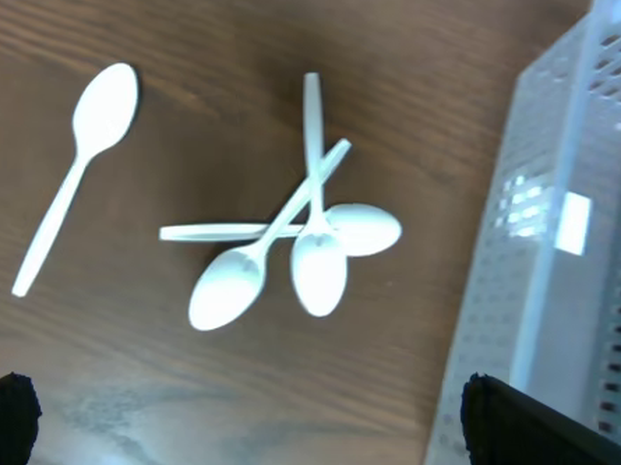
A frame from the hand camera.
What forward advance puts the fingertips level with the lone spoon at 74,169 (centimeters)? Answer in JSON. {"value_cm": 22.8}
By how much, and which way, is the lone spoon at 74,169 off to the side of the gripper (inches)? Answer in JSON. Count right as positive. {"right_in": -4.6}
